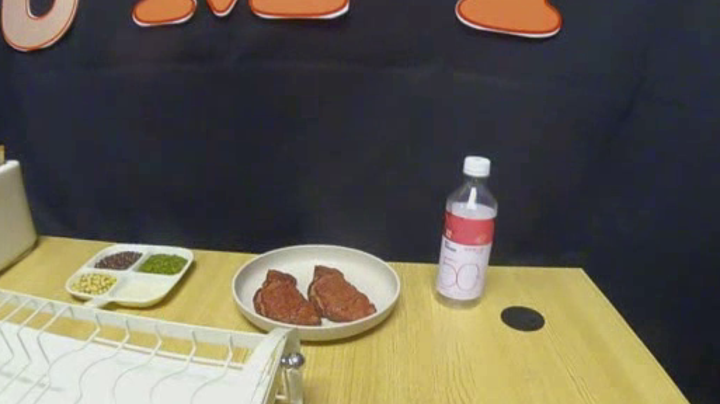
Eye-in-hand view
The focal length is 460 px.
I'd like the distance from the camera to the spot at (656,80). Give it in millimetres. 548 millimeters
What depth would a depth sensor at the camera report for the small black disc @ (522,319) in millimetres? 476 millimeters
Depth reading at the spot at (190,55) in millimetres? 621 millimeters
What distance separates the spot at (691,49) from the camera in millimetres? 523 millimeters
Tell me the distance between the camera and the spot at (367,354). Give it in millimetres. 417 millimeters
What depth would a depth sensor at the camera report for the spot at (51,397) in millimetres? 296 millimeters
